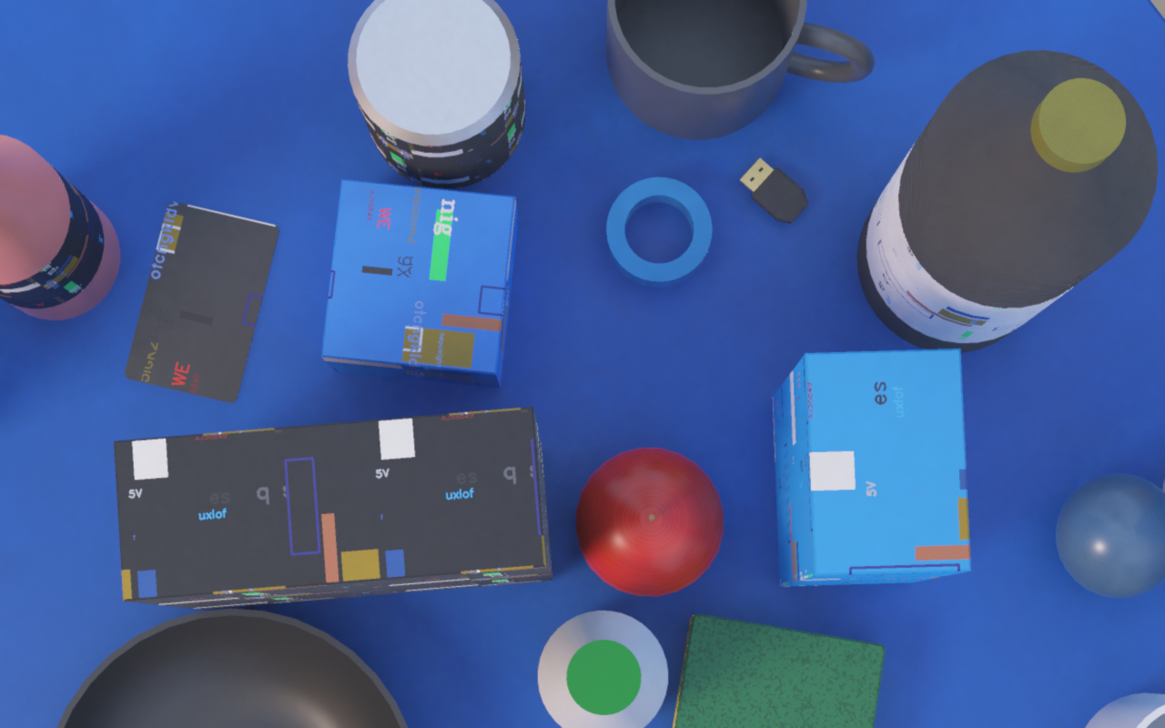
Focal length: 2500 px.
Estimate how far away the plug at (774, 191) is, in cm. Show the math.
True span ≈ 3.2 cm
Endpoints: (749, 169), (799, 213)
Span in the image = √((799 − 749)² + (213 − 169)²) = 67 px
Distance = focal length × true span ÷ span in the image = 2500 × 3.2 ÷ 67 = 119.4 cm
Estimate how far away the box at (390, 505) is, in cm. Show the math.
True span ≈ 16.3 cm
Endpoints: (120, 528), (544, 493)
Span in the image = √((544 − 120)² + (528 − 493)²) = 425 px
Distance = focal length × true span ÷ span in the image = 2500 × 16.3 ÷ 425 = 95.9 cm
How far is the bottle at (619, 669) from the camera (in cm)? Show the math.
True span ≈ 5.4 cm
Endpoints: (538, 669), (667, 669)
Span in the image = 667 − 538 = 129 px
Distance = focal length × true span ÷ span in the image = 2500 × 5.4 ÷ 129 = 104.7 cm
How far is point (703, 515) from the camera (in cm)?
110.3
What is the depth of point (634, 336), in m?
1.17
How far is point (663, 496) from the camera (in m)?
1.10
